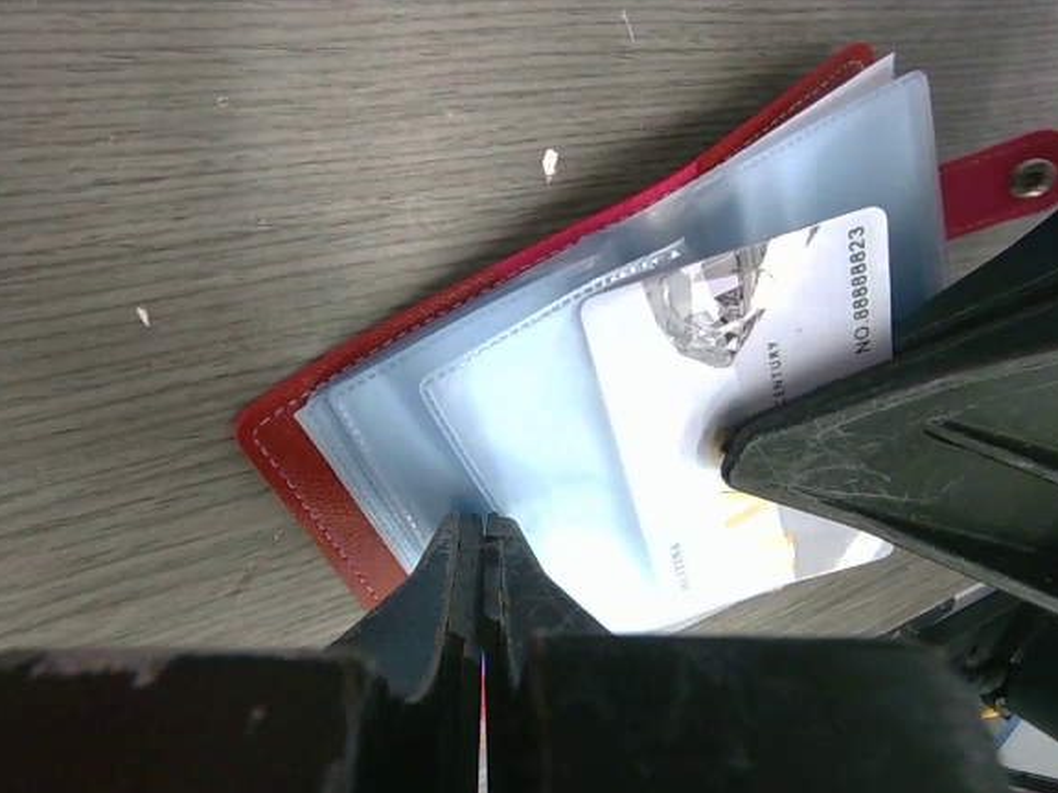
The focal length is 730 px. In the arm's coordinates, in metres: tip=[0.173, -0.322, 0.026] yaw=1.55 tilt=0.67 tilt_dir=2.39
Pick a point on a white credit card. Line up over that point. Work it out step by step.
White credit card: at (724, 545)
Where the gripper would land: (446, 501)
Error right in the picture ≈ 0.050 m
Error up in the picture ≈ -0.006 m
Picture right, in the arm's axes = (cos(yaw), sin(yaw)) = (cos(1.55), sin(1.55)) = (0.021, 1.000)
Picture up, in the arm's axes = (-sin(yaw), cos(yaw)) = (-1.000, 0.021)
Move = error right × picture right + error up × picture up = 0.050 × (0.021, 1.000) + (-0.006) × (-1.000, 0.021) = (0.007, 0.050) m
New position = tip + move = (0.173, -0.322) + (0.007, 0.050) = (0.180, -0.272) m
Length of the move = √(0.007² + 0.050²) = 0.050 m
Lined up before moving (within 0.02 m)? 0.050 ≥ 0.02, so no
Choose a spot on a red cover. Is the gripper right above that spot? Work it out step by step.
Red cover: at (977, 199)
Where the gripper would land: (446, 501)
Error right in the picture ≈ 0.112 m
Error up in the picture ≈ 0.064 m
Picture right, in the arm's axes = (cos(yaw), sin(yaw)) = (cos(1.55), sin(1.55)) = (0.021, 1.000)
Picture up, in the arm's axes = (-sin(yaw), cos(yaw)) = (-1.000, 0.021)
Move = error right × picture right + error up × picture up = 0.112 × (0.021, 1.000) + 0.064 × (-1.000, 0.021) = (-0.062, 0.113) m
New position = tip + move = (0.173, -0.322) + (-0.062, 0.113) = (0.111, -0.209) m
Length of the move = √((-0.062)² + 0.113²) = 0.129 m
Lined up (within 0.02 m)? 0.129 ≥ 0.02, so no
